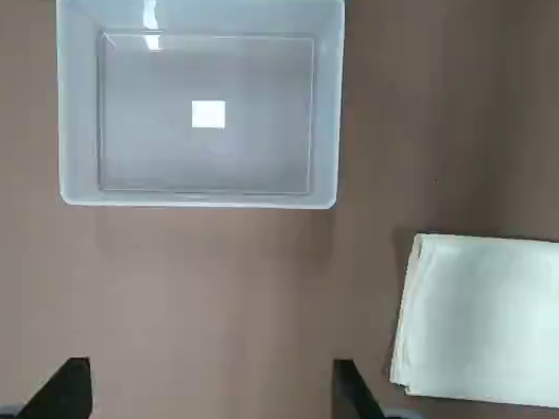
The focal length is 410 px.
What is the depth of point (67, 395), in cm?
12.2
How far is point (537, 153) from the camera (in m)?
0.570
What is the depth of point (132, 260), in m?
0.588
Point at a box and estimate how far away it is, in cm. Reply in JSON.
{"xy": [201, 98], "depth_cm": 56.5}
